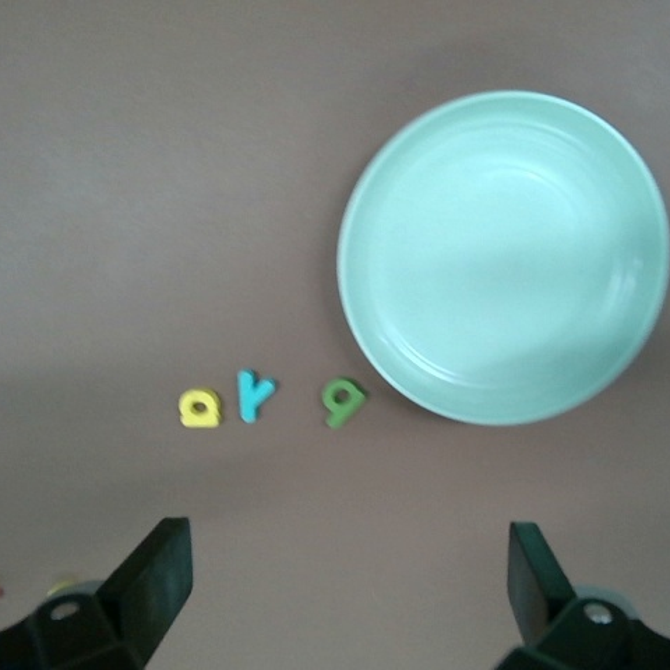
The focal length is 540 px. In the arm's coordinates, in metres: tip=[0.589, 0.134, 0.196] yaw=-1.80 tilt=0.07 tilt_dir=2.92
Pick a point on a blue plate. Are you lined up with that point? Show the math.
Blue plate: at (503, 254)
Going straight down, the gripper lands at: (370, 369)
Gap right in the picture ≈ 0.086 m
Gap up in the picture ≈ 0.076 m
Picture right, in the arm's axes = (cos(yaw), sin(yaw)) = (cos(-1.80), sin(-1.80)) = (-0.227, -0.974)
Picture up, in the arm's axes = (-sin(yaw), cos(yaw)) = (0.974, -0.227)
Move = gap right × picture right + gap up × picture up = 0.086 × (-0.227, -0.974) + 0.076 × (0.974, -0.227) = (0.055, -0.101) m
Goal = tip + move = (0.589, 0.134) + (0.055, -0.101) = (0.644, 0.033) m
Length of the move = √(0.055² + (-0.101)²) = 0.115 m
Lined up (within 0.02 m)? 0.115 ≥ 0.02, so no
